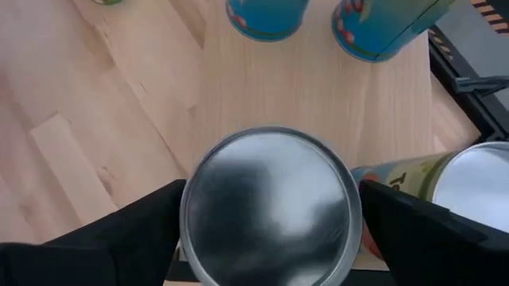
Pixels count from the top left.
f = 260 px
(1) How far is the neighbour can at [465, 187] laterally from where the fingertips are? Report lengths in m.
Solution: Around 0.075 m right.
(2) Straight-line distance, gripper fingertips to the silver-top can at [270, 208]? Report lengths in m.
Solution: About 0.016 m straight-line.
